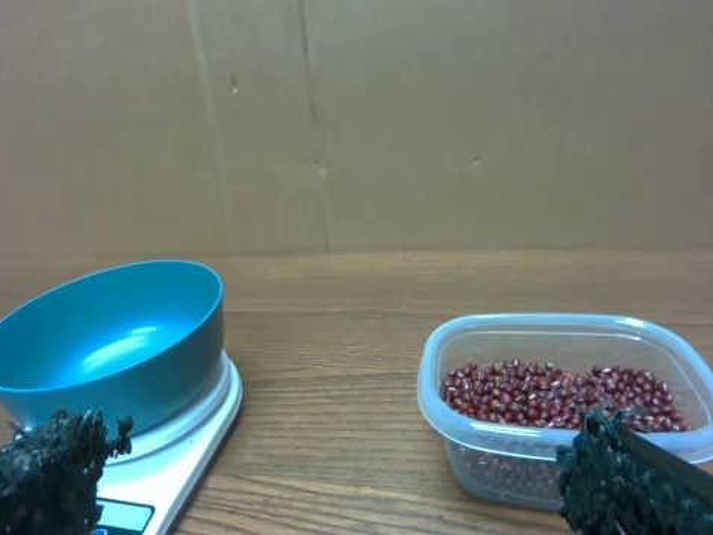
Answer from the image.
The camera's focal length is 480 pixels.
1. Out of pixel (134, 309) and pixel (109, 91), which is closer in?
Pixel (134, 309) is closest.
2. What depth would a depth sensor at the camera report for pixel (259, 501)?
It's roughly 305 mm from the lens.
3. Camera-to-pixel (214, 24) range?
It's roughly 564 mm from the lens.
